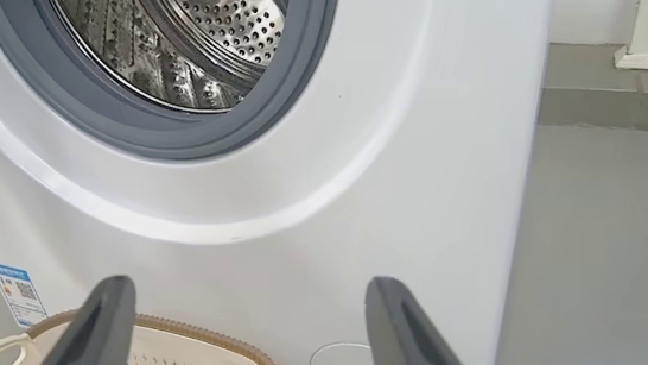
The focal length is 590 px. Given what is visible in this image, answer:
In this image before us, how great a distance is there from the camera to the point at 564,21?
113.6cm

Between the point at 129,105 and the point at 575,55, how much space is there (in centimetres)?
90.7

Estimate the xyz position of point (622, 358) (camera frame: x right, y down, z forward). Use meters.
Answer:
(0.303, 0.181, 0.645)

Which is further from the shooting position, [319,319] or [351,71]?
[319,319]

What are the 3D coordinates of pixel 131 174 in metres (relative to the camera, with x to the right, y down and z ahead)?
(-0.172, -0.007, 0.506)

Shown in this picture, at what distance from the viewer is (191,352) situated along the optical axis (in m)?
0.528

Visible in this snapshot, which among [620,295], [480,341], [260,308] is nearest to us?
[480,341]

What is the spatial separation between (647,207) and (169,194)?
0.684 metres

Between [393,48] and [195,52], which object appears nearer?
[393,48]

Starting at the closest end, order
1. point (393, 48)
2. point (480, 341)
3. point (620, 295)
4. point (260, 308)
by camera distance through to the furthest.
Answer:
point (393, 48), point (480, 341), point (260, 308), point (620, 295)

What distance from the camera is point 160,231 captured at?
515mm

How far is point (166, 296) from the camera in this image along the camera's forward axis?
1.820ft

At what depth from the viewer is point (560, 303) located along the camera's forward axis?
2.345ft

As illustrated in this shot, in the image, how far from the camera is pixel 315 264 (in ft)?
1.554

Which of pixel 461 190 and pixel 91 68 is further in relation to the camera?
pixel 91 68

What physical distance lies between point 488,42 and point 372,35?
72 mm

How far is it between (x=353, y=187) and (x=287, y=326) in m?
0.167

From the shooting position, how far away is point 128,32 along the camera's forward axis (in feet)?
2.291

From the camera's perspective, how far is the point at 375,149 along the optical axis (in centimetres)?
40.4

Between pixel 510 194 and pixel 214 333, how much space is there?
27.8cm

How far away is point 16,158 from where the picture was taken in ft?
1.702

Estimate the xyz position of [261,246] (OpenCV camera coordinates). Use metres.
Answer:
(-0.052, 0.053, 0.480)

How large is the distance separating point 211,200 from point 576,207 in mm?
591
